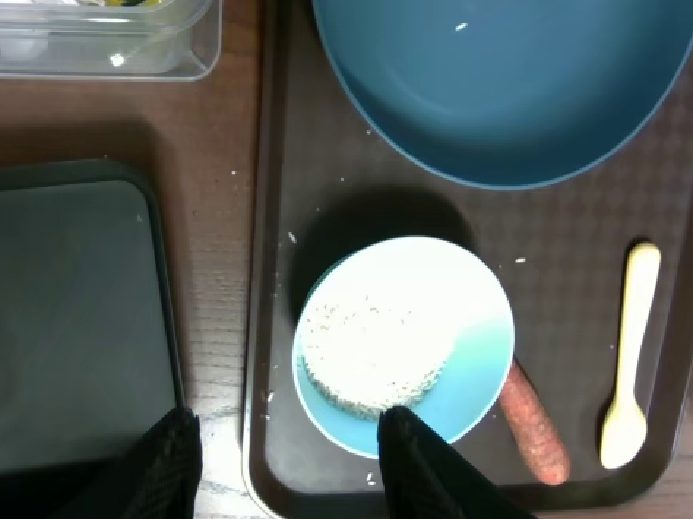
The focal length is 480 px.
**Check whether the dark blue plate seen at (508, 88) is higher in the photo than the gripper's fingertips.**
yes

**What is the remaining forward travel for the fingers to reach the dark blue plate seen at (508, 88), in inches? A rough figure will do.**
9

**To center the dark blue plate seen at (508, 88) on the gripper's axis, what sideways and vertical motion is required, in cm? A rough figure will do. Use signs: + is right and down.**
(13, -4)

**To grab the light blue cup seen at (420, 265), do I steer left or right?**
right

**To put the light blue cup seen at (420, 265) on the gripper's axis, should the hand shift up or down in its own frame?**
down

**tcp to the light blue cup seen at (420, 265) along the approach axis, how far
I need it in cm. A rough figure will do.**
17

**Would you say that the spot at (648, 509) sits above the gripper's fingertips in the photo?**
no

